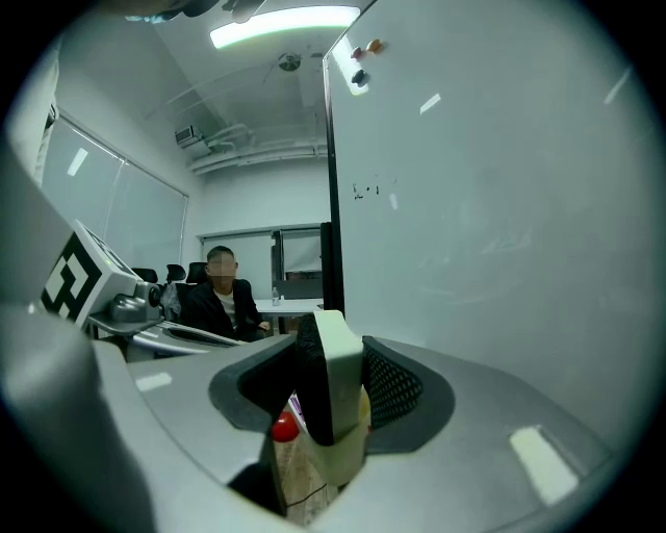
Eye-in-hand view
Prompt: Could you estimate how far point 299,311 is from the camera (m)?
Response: 1.464 m

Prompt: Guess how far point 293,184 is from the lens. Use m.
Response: 2.119 m

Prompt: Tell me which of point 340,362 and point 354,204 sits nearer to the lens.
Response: Point 340,362

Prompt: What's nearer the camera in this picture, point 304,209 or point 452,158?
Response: Point 452,158

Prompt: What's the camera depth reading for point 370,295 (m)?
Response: 0.174 m

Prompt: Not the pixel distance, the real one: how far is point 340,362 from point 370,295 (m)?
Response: 0.102 m

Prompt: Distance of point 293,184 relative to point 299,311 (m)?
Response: 1.758 m

